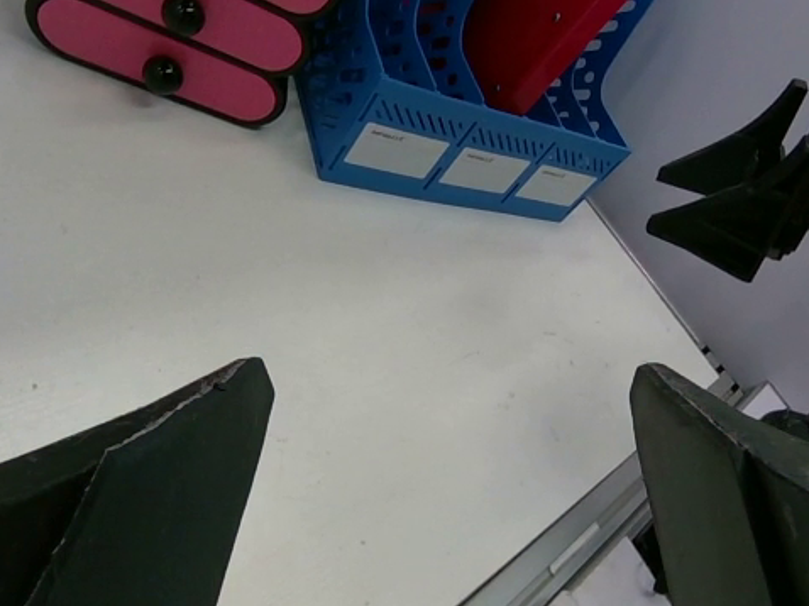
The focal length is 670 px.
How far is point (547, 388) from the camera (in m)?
0.626
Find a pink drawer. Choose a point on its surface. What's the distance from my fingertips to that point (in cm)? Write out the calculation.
Where the fingertips would meet: pixel (447, 376), depth ~ 14.9 cm
Pink drawer: pixel (83, 31), depth ~ 49.5 cm
Forward = object depth - fingertip depth = 49.5 - 14.9 = 34.6 cm
Right of the fingertips ~ -28.7 cm
Down from the fingertips ~ -22.0 cm
Total distance = sqrt(forward**2 + right**2 + down**2) = sqrt(34.6**2 + (-28.7)**2 + (-22.0)**2) = 50.0 cm
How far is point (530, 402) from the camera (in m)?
0.602
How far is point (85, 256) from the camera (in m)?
0.440
